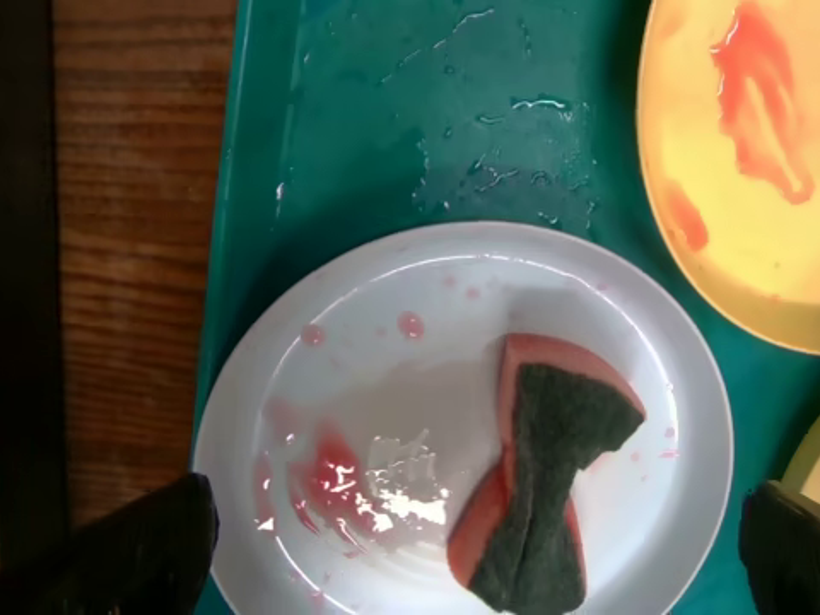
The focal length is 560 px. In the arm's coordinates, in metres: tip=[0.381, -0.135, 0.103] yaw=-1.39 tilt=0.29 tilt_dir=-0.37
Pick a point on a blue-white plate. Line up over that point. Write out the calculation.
Blue-white plate: at (359, 340)
Going straight down, the gripper lands at: (433, 342)
Error right in the image ≈ -0.026 m
Error up in the image ≈ 0.002 m
Image right, in the arm's axes = (cos(yaw), sin(yaw)) = (cos(-1.39), sin(-1.39)) = (0.180, -0.984)
Image up, in the arm's axes = (-sin(yaw), cos(yaw)) = (0.984, 0.180)
Move = error right × image right + error up × image up = -0.026 × (0.180, -0.984) + 0.002 × (0.984, 0.180) = (-0.003, 0.026) m
New position = tip + move = (0.381, -0.135) + (-0.003, 0.026) = (0.378, -0.109) m
Length of the move = √((-0.003)² + 0.026²) = 0.026 m
Already lined up (within 0.02 m)? 0.026 ≥ 0.02, so no
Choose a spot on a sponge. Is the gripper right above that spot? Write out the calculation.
Sponge: at (547, 480)
Going straight down, the gripper lands at: (433, 342)
Error right in the image ≈ 0.034 m
Error up in the image ≈ -0.040 m
Image right, in the arm's axes = (cos(yaw), sin(yaw)) = (cos(-1.39), sin(-1.39)) = (0.180, -0.984)
Image up, in the arm's axes = (-sin(yaw), cos(yaw)) = (0.984, 0.180)
Move = error right × image right + error up × image up = 0.034 × (0.180, -0.984) + (-0.040) × (0.984, 0.180) = (-0.033, -0.041) m
New position = tip + move = (0.381, -0.135) + (-0.033, -0.041) = (0.348, -0.176) m
Length of the move = √((-0.033)² + (-0.041)²) = 0.053 m
Lined up (within 0.02 m)? 0.053 ≥ 0.02, so no
